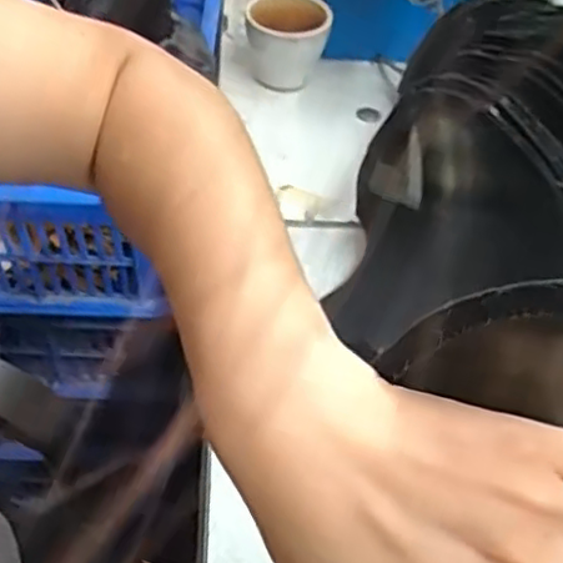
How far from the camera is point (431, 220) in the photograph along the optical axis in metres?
0.521

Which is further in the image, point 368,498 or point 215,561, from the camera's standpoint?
point 215,561

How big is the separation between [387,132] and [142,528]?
350mm

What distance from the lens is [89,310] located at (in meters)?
0.725

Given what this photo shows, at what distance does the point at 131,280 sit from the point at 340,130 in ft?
0.830

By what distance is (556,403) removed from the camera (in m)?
0.220

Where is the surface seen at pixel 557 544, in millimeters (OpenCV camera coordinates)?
(74, 71, 200)

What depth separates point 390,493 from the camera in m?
0.204

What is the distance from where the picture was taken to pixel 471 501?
0.202 metres

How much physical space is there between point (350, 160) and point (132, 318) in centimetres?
27.0

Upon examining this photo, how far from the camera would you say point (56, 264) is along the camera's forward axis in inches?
27.07

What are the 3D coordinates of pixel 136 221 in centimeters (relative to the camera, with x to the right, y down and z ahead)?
(-6.1, -2.5, 32.2)

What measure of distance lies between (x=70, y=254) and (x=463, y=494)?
546 mm

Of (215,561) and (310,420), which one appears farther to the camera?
(215,561)

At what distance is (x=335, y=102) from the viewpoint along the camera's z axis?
0.758m

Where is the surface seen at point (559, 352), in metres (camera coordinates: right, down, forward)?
(0.076, 0.020, 0.208)

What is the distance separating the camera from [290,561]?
0.217 m

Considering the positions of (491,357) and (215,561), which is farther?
(215,561)

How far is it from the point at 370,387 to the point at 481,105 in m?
0.306

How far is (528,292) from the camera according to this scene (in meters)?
0.196
